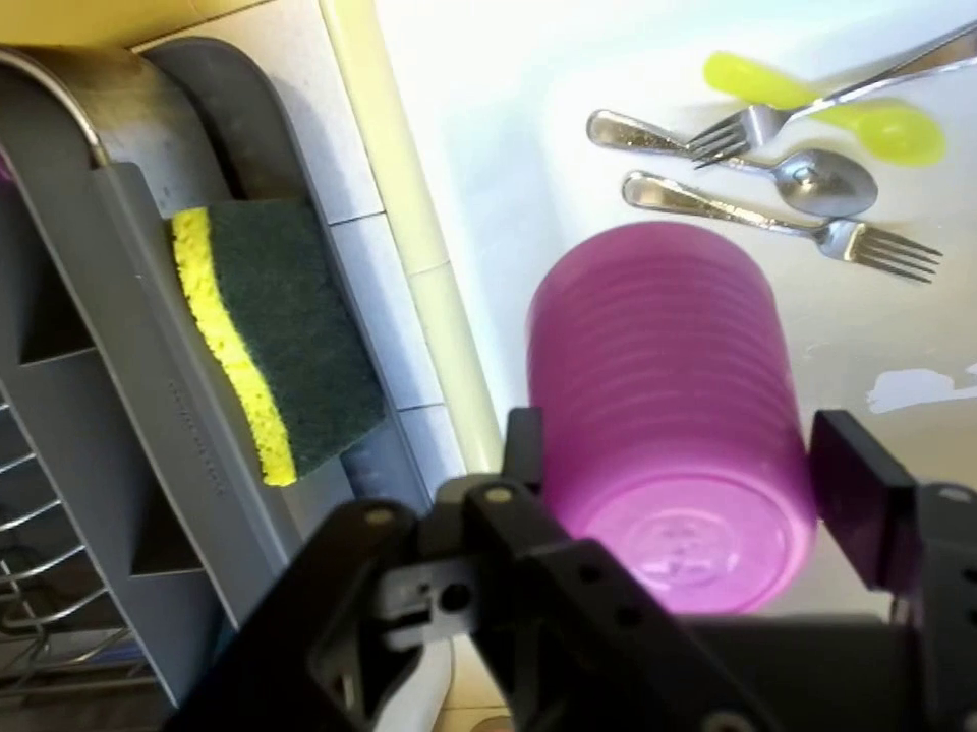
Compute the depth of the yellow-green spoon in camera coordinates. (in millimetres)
476

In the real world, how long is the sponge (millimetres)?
116

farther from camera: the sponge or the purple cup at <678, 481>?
sponge

